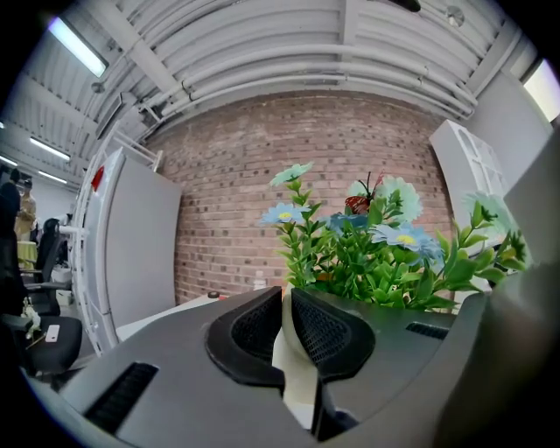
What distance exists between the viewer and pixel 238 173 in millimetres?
886

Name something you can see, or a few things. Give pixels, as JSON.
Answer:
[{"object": "flowers", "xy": [375, 249]}]

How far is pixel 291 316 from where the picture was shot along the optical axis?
99mm

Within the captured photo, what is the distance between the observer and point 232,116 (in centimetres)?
100.8

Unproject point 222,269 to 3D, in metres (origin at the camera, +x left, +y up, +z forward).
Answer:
(0.392, -0.304, 0.797)

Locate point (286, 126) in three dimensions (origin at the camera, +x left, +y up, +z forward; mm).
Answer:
(-30, 756, 894)

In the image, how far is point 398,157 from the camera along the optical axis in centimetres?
73.1

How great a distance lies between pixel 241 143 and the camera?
3.053ft

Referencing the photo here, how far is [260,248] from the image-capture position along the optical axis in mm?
782

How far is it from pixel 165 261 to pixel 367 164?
1526mm

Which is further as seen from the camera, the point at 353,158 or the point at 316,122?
the point at 316,122

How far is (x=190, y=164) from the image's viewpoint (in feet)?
3.240

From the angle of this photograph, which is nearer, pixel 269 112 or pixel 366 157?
pixel 366 157

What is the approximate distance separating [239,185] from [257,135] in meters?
0.450

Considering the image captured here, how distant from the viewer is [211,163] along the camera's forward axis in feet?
3.098

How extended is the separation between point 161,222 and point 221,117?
43.71 inches

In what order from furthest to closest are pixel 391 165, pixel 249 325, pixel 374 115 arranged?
pixel 374 115, pixel 391 165, pixel 249 325

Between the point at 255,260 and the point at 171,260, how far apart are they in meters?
0.640
